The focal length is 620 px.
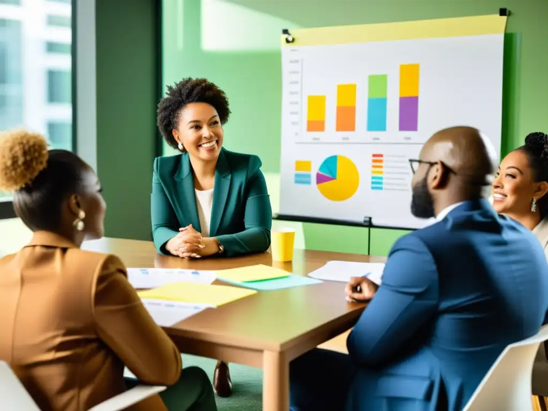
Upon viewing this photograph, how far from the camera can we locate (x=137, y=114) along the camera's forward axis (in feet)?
14.5

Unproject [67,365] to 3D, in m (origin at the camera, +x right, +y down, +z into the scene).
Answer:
(-0.41, 0.32, 1.22)

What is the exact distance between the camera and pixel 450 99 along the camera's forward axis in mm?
3455

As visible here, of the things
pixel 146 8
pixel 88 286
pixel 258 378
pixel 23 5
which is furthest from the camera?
pixel 146 8

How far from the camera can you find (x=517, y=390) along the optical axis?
140cm

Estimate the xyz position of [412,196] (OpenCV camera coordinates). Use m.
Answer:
(0.34, -0.02, 1.49)

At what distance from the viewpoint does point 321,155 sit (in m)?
3.84

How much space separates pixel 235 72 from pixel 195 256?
2185 millimetres

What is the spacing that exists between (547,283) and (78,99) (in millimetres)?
3394

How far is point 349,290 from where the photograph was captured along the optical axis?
5.37 ft

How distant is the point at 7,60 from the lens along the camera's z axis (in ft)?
11.8

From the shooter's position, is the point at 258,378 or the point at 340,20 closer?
the point at 258,378

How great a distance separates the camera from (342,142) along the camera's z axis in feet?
12.3

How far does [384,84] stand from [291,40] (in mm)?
686

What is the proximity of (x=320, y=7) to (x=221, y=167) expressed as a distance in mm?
1675

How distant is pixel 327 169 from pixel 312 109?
387 millimetres

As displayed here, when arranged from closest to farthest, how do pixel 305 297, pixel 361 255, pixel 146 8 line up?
pixel 305 297
pixel 361 255
pixel 146 8

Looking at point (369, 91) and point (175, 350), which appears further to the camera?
point (369, 91)

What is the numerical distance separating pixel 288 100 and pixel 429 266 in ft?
8.93

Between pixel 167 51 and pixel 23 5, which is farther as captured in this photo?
pixel 167 51

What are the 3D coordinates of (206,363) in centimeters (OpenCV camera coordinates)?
(-35, 82, 321)

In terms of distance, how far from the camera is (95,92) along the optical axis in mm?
4090

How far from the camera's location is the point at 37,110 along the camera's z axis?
385 centimetres
